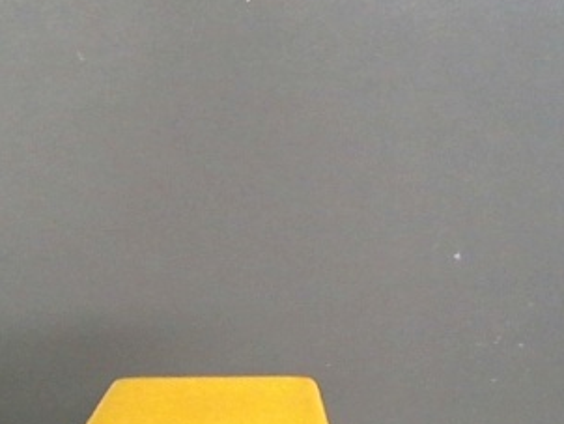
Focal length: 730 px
Question: How far does the camera sit from the spot at pixel [411, 339]?
[a] 13 inches
[b] 21 inches
[c] 55 inches
[d] 34 inches
Answer: b

Question: How far do you reckon the spot at pixel [180, 204] is from the spot at pixel [391, 155]?
[a] 1 inch
[b] 6 inches
[c] 3 inches
Answer: b

Question: What's the spatial distance between the spot at pixel [15, 208] and the spot at pixel [493, 368]?
[a] 10 inches
[b] 5 inches
[c] 7 inches
[d] 15 inches
Answer: d

Question: dist the spot at pixel [557, 264] to the spot at pixel [428, 245]?
[a] 4 inches
[b] 7 inches
[c] 15 inches
Answer: a

Question: Does the spot at pixel [391, 155] lie beyond 10 inches of the camera?
[a] No
[b] Yes
Answer: b

